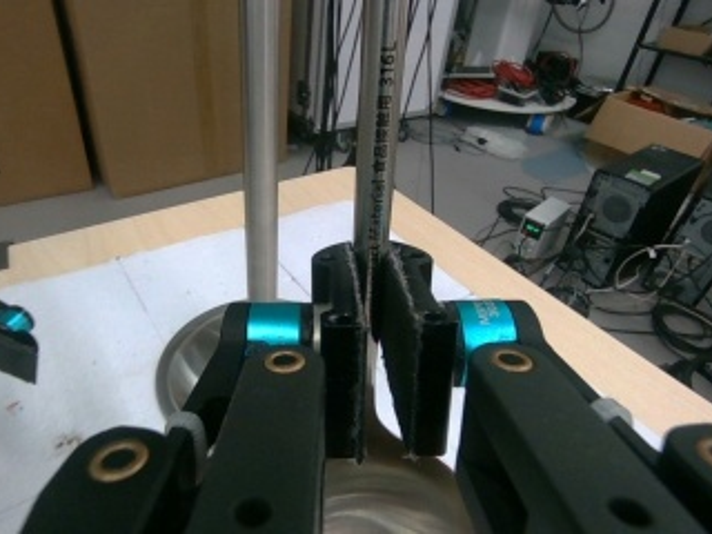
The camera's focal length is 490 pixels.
How far into the scene is the point at (x=85, y=190), counting from the camera? A rough figure will do.
=> About 173cm.
Compare the depth of the point at (x=332, y=337) and the point at (x=194, y=23); which is closer to the camera?
=> The point at (x=332, y=337).
How far does the point at (x=332, y=337) sit from the point at (x=194, y=23)? A rough figure will do.
=> About 175cm.
Please verify whether the lens is less than 300cm from the point at (x=675, y=370). Return a boolean.
=> True
